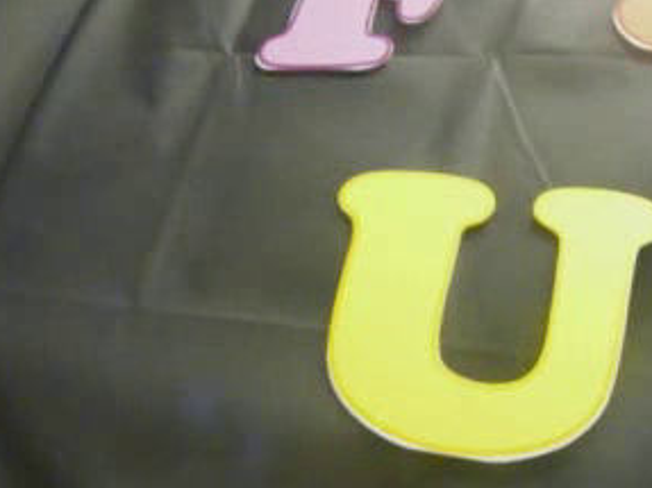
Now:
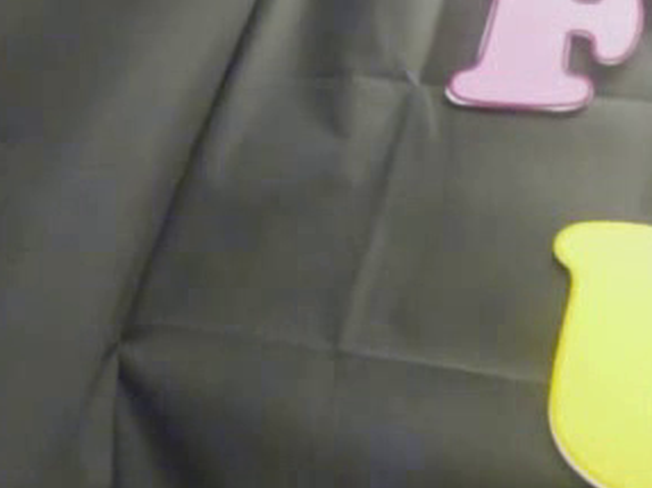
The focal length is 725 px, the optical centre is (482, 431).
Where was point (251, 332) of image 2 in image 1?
[62, 296]
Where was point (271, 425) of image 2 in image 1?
[77, 384]
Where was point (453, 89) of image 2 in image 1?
[261, 55]
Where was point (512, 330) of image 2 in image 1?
[300, 280]
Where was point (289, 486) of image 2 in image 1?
[94, 442]
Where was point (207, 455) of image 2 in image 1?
[23, 415]
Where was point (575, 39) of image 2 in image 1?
[382, 1]
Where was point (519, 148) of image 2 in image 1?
[319, 107]
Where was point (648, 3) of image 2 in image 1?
out of view
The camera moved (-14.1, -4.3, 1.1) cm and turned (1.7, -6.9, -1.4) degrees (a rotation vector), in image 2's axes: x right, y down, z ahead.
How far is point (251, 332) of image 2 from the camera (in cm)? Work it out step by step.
Same point in image 1: (62, 296)
Lens distortion: too large to triangulate
Estimated depth ≈ 82.9 cm
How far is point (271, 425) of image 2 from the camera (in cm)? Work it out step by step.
Same point in image 1: (77, 384)
Lens distortion: too large to triangulate
Estimated depth ≈ 81.4 cm
